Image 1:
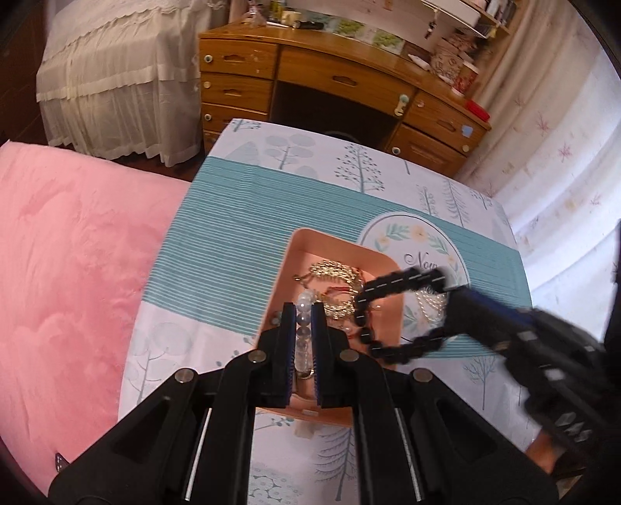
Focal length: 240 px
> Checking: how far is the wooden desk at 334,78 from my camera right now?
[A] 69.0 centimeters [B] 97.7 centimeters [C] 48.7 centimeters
A
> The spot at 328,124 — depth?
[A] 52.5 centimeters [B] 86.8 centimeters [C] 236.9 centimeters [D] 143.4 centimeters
B
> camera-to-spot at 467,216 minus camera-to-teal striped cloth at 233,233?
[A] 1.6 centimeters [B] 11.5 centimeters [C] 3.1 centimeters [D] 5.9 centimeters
B
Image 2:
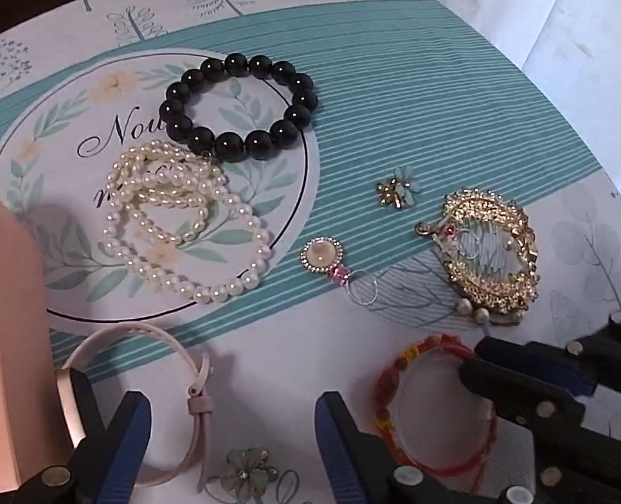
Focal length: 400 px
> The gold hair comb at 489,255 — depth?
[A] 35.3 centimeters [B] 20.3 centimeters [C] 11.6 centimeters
B
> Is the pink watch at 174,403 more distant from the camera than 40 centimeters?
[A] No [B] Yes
A
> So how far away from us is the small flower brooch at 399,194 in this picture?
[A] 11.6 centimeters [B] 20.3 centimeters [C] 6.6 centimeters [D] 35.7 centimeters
B
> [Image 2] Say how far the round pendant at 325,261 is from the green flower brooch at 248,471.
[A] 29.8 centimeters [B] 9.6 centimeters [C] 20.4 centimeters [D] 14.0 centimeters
B
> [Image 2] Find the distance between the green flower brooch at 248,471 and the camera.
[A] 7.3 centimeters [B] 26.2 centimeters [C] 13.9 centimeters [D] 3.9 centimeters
C
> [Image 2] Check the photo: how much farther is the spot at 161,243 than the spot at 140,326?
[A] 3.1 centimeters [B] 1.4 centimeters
A
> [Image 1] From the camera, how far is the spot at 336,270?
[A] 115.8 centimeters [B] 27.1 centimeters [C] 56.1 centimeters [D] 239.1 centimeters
B
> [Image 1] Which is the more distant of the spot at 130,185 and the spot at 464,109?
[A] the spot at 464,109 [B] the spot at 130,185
A
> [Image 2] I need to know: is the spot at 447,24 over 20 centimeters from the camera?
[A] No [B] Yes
B
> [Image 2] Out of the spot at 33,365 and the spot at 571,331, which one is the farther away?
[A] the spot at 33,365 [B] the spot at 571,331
B
